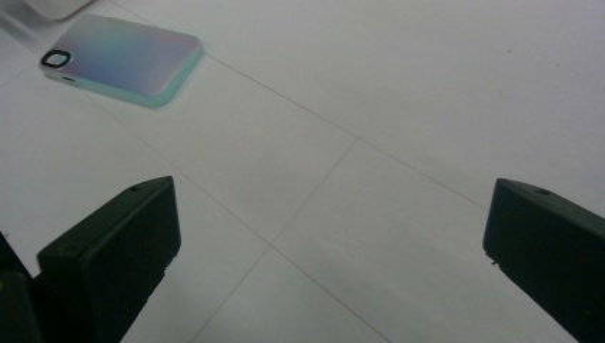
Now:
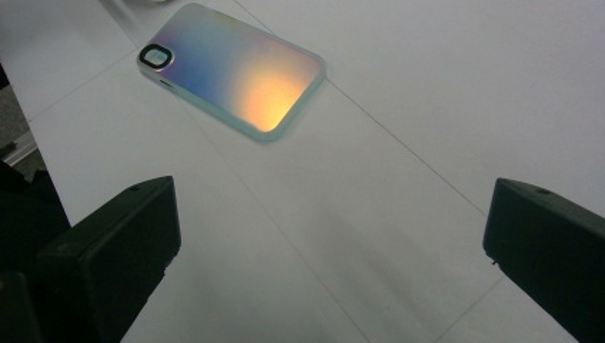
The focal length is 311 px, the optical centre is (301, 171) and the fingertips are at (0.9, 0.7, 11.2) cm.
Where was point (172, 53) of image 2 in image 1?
[71, 54]
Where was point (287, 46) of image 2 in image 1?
[168, 33]
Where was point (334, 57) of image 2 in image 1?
[209, 38]
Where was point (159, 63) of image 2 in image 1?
[60, 63]
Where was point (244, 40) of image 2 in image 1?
[132, 34]
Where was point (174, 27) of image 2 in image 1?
[72, 34]
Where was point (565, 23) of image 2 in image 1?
out of view
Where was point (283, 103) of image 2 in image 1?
[168, 73]
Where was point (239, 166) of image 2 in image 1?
[136, 128]
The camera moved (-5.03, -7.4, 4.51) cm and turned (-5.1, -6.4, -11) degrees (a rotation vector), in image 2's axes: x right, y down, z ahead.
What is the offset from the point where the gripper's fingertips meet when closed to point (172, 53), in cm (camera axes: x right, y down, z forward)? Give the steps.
Match in image 1: (71, 54)
Lens distortion: small
Without the rotation = (71, 54) rotated by (5.1, 6.4, 11) degrees = (140, -7)
Shift in y = -7 - 53 = -60 px
Pixels from centre = -7 - 171 = -178 px
Depth = (focal length * move down - pixels from centre * move ahead) / shift = (311 * (-7.4) - (-178) * 4.51) / (-60) = (-2301.4 - (-802.78)) / (-60) = -1498.62 / (-60) = 25.0 cm
Right of the camera = (x - centre x) * depth / focal length = (172 - 301) * 25.0 / 311 = -10.4 cm
Down from the camera = (y - centre y) * depth / focal length = (53 - 171) * 25.0 / 311 = -9.5 cm
Offset = (right, down, depth) - fingertips = (-10.4, -9.5, 25.0) - (0.9, 0.7, 11.2) = (-11.3, -10.2, 13.8) cm
Between the fingers? no
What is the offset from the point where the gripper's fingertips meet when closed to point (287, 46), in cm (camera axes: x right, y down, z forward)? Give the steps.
Match in image 1: (168, 33)
Lens distortion: small
Without the rotation = (168, 33) rotated by (5.1, 6.4, 11) degrees = (233, -16)
Shift in y = -16 - 46 = -62 px
Pixels from centre = -16 - 171 = -187 px
Depth = (focal length * move down - pixels from centre * move ahead) / shift = (311 * (-7.4) - (-187) * 4.51) / (-62) = (-2301.4 - (-843.37)) / (-62) = -1458.03 / (-62) = 23.5 cm
Right of the camera = (x - centre x) * depth / focal length = (287 - 301) * 23.5 / 311 = -1.1 cm
Down from the camera = (y - centre y) * depth / focal length = (46 - 171) * 23.5 / 311 = -9.4 cm
Offset = (right, down, depth) - fingertips = (-1.1, -9.4, 23.5) - (0.9, 0.7, 11.2) = (-2.0, -10.1, 12.3) cm
Between the fingers? no
